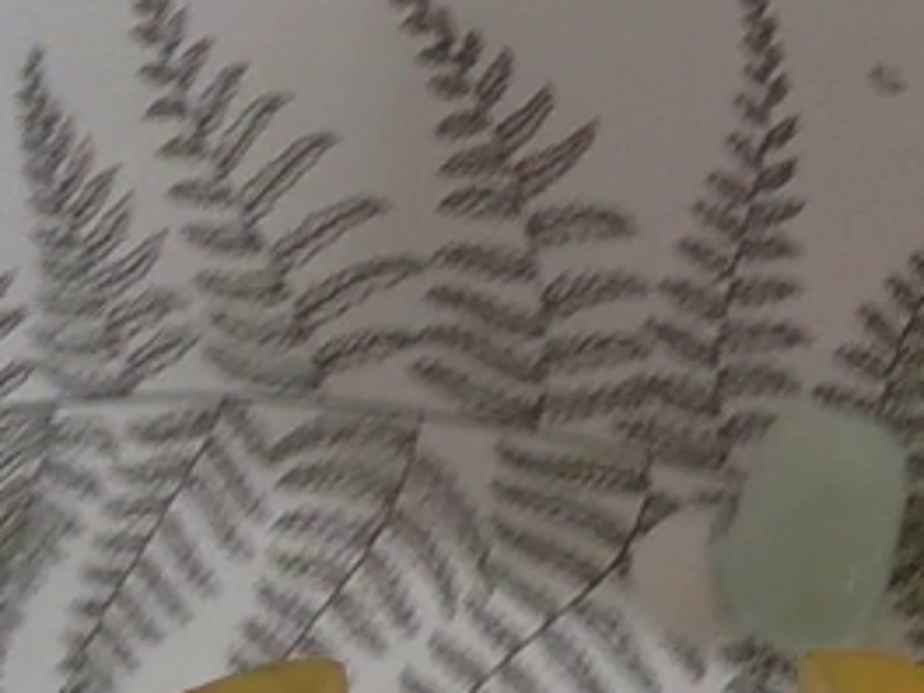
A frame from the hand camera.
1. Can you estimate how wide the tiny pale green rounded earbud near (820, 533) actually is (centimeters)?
1.5 cm
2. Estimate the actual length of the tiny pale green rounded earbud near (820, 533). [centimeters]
2.2 cm
